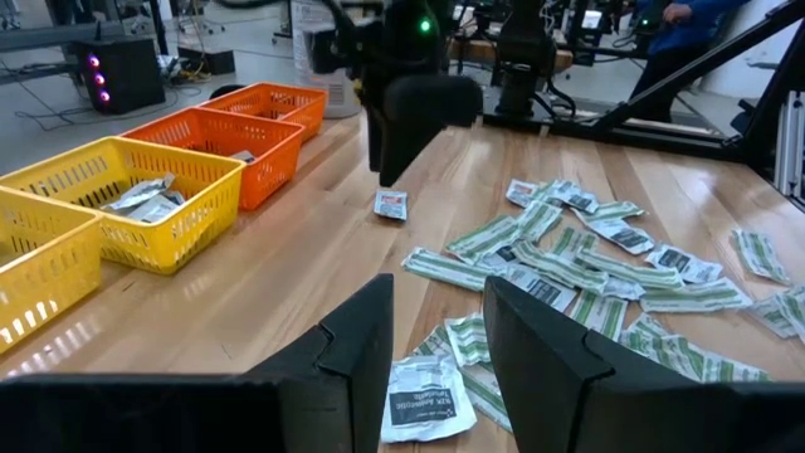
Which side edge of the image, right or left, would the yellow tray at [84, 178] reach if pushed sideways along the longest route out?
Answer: Right.
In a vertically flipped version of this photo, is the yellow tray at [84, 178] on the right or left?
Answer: Left.
